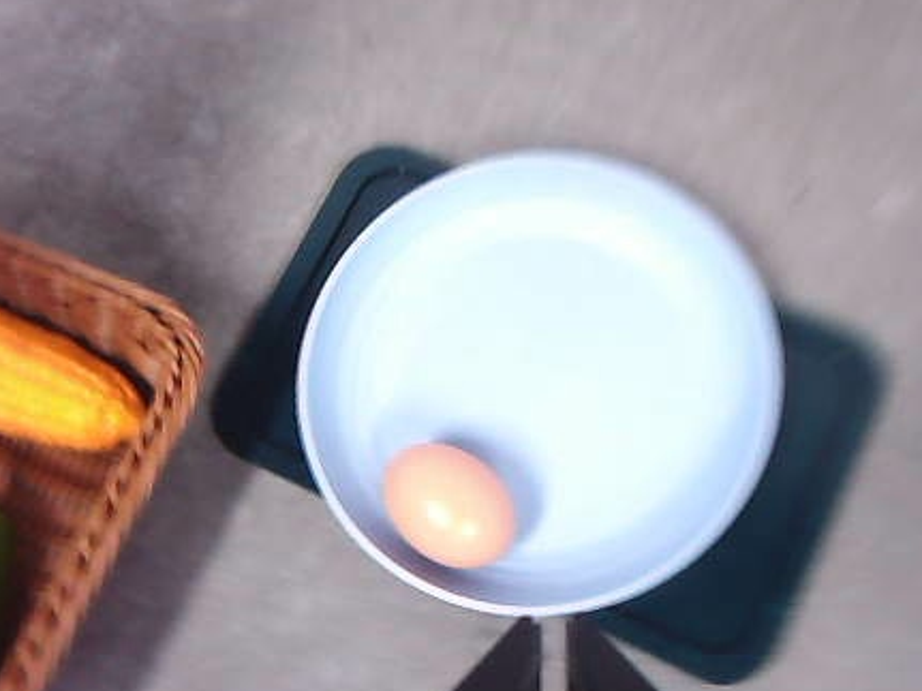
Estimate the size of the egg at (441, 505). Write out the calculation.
True size: about 5.0 cm
Edges: (386, 505), (512, 505)
Apparent size = 512 - 386 = 126 px
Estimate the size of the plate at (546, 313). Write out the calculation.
True size: about 20.2 cm
Edges: (298, 382), (781, 382)
Apparent size = 781 - 298 = 483 px
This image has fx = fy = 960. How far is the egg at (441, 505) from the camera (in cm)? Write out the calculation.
Distance = focal length * true size / apparent size = 960 * 5.0 / 126 = 38.1 cm
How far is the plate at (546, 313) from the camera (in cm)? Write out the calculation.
Distance = focal length * true size / apparent size = 960 * 20.2 / 483 = 40.1 cm
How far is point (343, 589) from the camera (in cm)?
41.4
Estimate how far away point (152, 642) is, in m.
0.409
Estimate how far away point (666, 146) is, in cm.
46.5
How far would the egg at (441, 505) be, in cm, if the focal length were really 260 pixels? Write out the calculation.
Distance = focal length * true size / apparent size = 260 * 5.0 / 126 = 10.3 cm
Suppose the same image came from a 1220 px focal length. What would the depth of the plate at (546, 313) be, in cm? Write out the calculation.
Distance = focal length * true size / apparent size = 1220 * 20.2 / 483 = 51.0 cm
